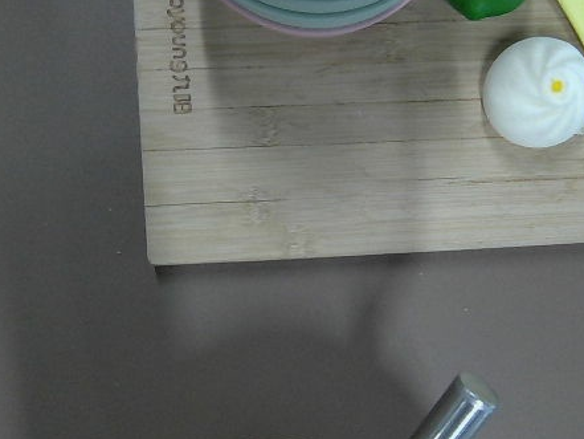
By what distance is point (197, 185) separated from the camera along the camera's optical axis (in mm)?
343

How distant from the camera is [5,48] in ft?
1.17

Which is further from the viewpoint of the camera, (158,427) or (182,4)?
(158,427)

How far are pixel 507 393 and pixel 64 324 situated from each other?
263mm

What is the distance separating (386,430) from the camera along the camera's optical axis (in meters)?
0.36

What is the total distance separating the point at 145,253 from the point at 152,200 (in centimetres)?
3.4

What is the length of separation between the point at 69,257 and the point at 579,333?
0.990ft

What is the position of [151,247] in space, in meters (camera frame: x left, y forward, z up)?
(0.078, 0.345, -0.015)

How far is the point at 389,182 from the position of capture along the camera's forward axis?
34.3 cm

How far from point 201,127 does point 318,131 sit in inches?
2.54

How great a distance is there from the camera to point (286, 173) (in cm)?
34.2

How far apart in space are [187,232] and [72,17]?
139mm

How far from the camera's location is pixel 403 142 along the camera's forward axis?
1.120 feet

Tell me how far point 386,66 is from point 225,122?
0.311ft

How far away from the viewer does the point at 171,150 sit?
34.2cm

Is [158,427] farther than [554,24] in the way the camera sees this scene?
Yes

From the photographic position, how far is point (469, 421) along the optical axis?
0.769 feet

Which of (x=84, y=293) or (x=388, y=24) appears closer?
(x=388, y=24)

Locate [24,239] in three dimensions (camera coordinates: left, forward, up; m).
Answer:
(0.153, 0.360, -0.011)

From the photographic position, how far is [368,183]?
1.125 ft

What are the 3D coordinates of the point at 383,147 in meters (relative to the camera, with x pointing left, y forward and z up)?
(-0.051, 0.342, 0.040)
